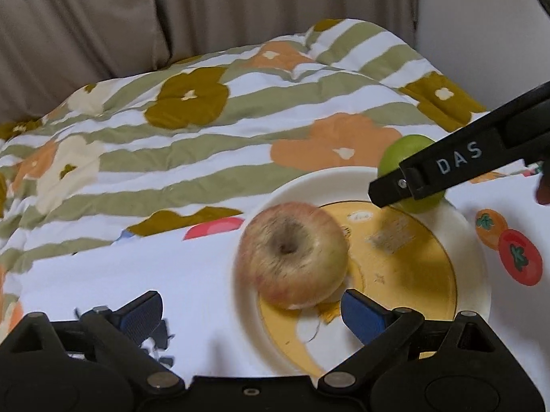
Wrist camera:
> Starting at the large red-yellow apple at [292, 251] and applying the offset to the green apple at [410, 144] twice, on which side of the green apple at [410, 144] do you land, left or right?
Right.
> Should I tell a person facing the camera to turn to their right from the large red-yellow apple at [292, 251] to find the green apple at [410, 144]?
No.
